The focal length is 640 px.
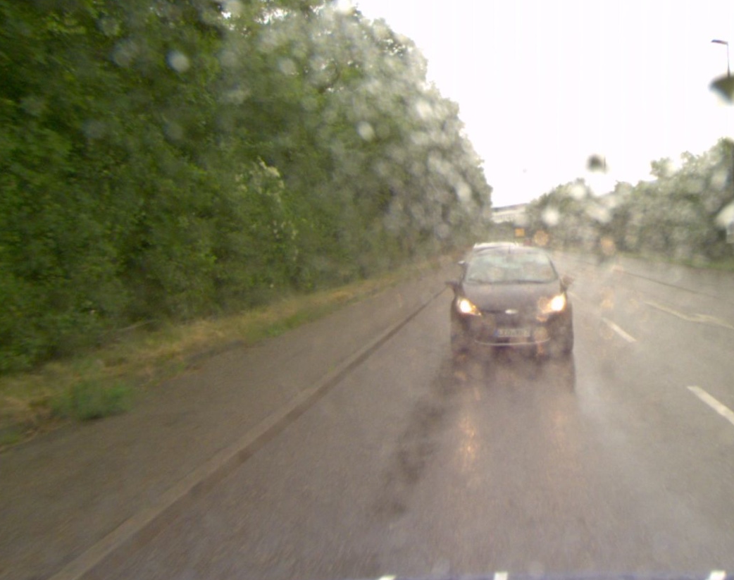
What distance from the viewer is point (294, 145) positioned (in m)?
19.2

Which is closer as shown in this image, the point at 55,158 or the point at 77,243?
the point at 55,158

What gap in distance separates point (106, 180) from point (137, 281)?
1.95 meters

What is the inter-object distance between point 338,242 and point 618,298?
9.16 meters

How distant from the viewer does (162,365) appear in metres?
9.12

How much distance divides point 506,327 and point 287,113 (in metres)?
10.5

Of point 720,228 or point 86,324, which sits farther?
point 720,228

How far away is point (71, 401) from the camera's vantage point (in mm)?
7124

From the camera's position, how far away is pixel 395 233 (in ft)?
101

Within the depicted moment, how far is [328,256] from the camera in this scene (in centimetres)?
1979

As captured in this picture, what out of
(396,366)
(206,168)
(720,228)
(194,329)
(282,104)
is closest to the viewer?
(396,366)

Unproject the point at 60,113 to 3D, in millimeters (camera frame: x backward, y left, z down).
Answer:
(-8267, 3402, -2069)

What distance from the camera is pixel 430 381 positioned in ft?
26.0

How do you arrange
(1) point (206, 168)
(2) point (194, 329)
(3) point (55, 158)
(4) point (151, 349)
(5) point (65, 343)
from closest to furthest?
1. (3) point (55, 158)
2. (5) point (65, 343)
3. (4) point (151, 349)
4. (2) point (194, 329)
5. (1) point (206, 168)

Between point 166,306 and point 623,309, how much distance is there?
9271mm

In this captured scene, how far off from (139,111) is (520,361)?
24.9 feet

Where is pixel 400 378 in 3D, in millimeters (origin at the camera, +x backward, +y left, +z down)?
(-8301, -516, 1113)

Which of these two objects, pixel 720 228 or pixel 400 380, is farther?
pixel 720 228

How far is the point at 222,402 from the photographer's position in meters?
7.46

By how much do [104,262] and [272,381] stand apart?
267 centimetres

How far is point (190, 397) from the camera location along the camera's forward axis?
7.99m

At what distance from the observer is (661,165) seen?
4244 centimetres

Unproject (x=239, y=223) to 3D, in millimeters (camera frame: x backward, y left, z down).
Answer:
(-13689, 2375, -1376)
